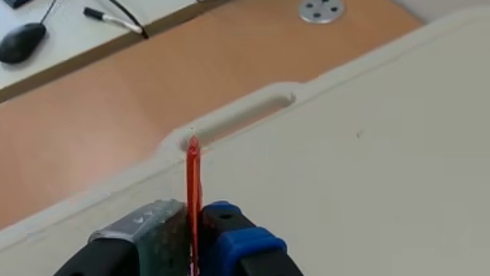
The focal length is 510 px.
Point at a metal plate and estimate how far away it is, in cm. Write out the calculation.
Location: (317, 11)
Opposite edges: (299, 9), (345, 9)
Span in the image = 345 - 299 = 46 px
Actual span: about 7.4 cm
Depth = focal length * actual span / span in the image = 510 * 7.4 / 46 = 82.0 cm
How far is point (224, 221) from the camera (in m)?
0.115
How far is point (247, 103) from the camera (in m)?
0.428
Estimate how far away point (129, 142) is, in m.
0.724
